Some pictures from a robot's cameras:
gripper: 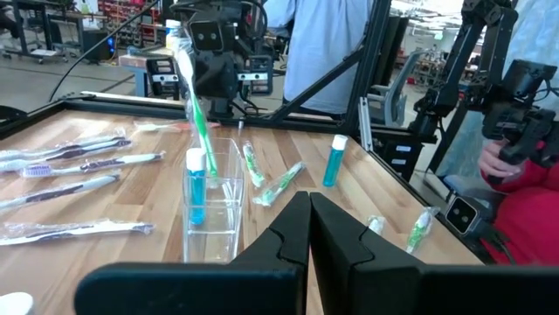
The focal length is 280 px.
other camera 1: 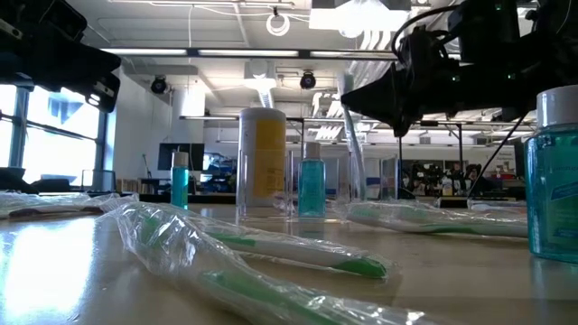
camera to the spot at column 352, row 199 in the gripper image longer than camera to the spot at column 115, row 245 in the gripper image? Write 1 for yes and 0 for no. 1
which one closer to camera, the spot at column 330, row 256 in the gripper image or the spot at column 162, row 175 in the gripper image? The spot at column 330, row 256 in the gripper image sits closer.
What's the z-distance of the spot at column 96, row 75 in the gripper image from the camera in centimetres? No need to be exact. Somewhere near 334cm.
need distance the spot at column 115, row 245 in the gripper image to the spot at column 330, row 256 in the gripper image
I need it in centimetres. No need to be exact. They're about 35cm apart.
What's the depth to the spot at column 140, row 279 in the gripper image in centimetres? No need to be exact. The spot at column 140, row 279 in the gripper image sits about 4cm away.
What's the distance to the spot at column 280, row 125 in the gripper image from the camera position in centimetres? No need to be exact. Depth: 85cm.
